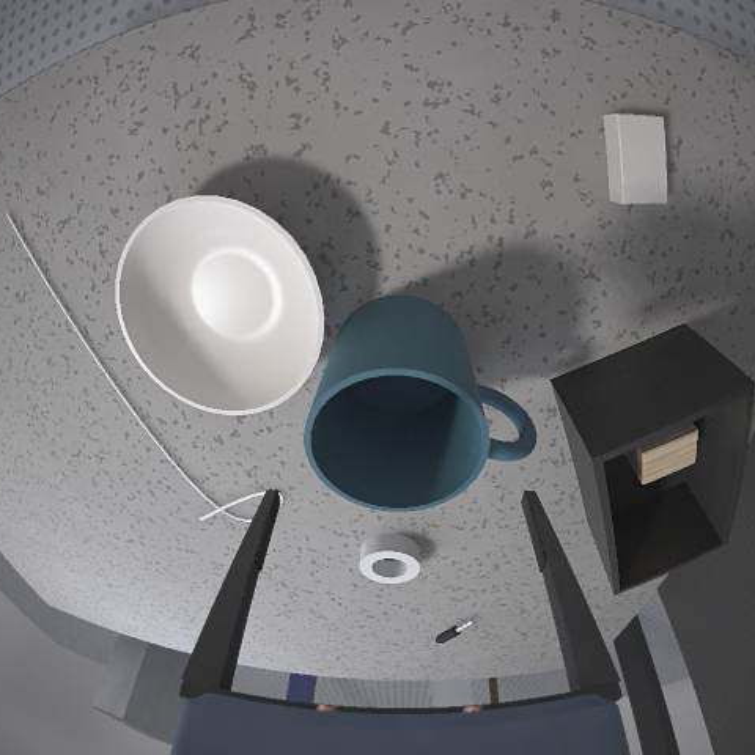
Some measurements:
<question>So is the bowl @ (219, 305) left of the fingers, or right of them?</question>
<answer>Left</answer>
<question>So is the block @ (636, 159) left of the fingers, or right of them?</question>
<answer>Right</answer>
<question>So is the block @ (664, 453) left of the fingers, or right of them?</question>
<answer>Right</answer>
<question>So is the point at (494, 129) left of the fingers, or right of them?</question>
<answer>Right</answer>
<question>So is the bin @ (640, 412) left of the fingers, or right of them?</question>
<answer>Right</answer>
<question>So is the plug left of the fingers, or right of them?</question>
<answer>Right</answer>
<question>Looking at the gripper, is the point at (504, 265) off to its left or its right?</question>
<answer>Right</answer>
